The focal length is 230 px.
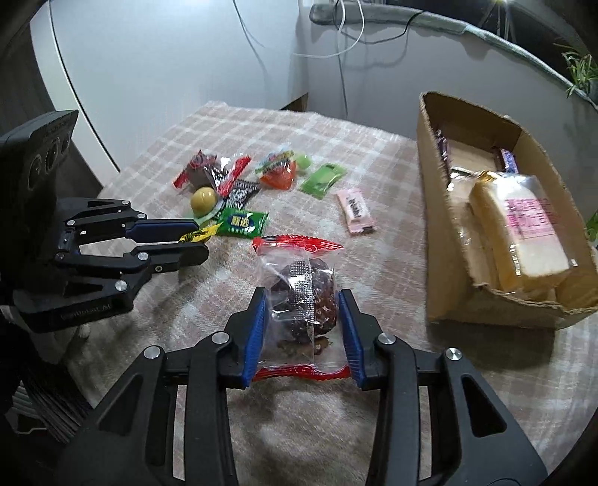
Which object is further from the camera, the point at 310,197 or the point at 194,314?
the point at 310,197

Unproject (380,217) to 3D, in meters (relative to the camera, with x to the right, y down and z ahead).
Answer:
(0.065, -0.016, 0.179)

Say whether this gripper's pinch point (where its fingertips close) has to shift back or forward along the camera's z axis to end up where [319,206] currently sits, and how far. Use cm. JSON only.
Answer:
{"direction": "forward", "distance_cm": 6.2}

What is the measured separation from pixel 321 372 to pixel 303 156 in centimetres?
17.8

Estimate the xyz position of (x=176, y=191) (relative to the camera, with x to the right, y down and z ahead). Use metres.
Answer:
(-0.135, -0.049, 0.224)

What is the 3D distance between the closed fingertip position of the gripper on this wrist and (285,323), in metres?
0.034

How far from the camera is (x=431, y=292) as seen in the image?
0.126 m

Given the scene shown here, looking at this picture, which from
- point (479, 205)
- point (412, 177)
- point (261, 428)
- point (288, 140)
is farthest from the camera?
point (288, 140)

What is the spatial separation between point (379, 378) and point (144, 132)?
17.41 inches

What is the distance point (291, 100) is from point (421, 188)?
1.858ft

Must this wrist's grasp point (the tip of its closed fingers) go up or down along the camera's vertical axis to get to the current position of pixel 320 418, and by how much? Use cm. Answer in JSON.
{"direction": "down", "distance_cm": 6.6}

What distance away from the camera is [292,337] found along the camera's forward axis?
9.5cm

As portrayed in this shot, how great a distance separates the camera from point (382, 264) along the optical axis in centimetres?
15.5

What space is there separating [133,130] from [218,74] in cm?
21.0

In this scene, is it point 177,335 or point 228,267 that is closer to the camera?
point 177,335

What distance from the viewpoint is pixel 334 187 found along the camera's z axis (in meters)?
0.203

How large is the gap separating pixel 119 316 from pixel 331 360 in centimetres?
17.7

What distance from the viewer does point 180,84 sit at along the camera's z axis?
1.028 feet

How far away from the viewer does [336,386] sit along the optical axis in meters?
0.111

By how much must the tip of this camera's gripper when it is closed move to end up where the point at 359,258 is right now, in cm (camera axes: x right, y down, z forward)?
(4.1, -2.1, 3.1)

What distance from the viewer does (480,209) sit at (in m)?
0.150

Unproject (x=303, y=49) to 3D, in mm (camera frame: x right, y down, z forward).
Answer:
(9, -556, 523)

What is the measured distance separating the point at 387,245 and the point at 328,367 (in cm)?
10.1

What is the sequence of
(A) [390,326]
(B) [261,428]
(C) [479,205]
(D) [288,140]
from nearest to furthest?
(B) [261,428]
(A) [390,326]
(C) [479,205]
(D) [288,140]

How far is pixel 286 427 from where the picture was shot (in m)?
0.098

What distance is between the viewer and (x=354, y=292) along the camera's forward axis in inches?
5.73

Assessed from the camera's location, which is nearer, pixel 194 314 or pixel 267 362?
pixel 267 362
